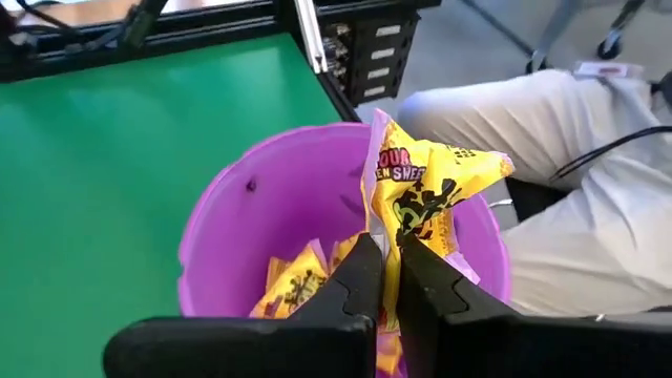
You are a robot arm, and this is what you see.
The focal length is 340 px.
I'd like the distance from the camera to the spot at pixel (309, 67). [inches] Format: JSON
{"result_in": 18.7}

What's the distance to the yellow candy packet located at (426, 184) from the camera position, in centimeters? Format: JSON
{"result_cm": 9.8}

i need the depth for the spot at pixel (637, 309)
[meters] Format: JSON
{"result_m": 0.479}

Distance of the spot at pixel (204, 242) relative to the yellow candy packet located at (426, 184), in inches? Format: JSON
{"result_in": 5.6}

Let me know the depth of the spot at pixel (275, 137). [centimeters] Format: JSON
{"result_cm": 22.6}

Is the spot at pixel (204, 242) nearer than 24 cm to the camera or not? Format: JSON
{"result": true}

